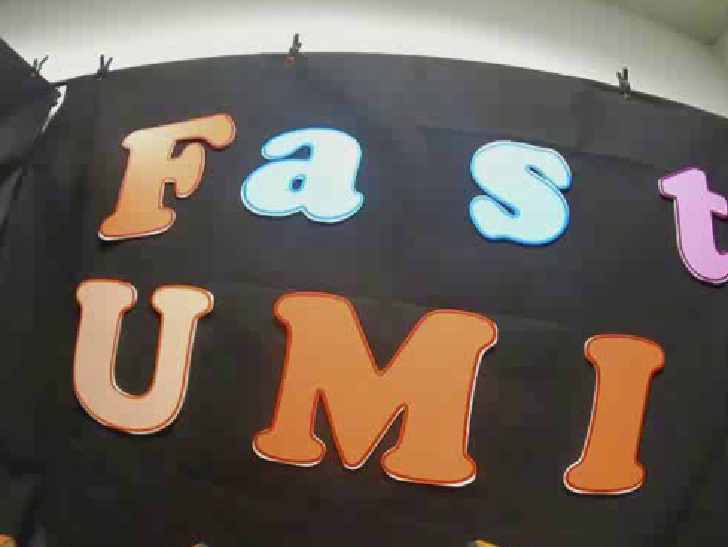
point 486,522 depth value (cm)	66.6
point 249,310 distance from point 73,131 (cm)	73.9
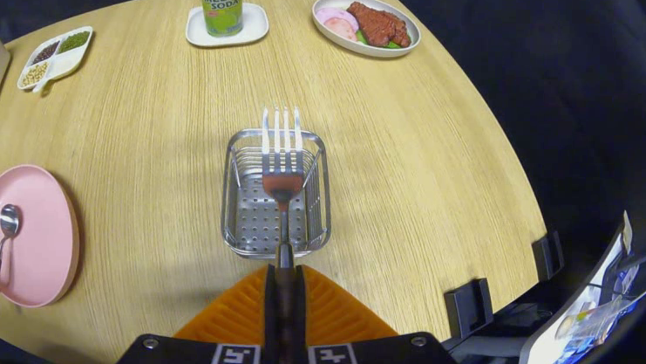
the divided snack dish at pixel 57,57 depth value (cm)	29.5
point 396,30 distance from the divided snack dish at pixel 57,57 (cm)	62.7
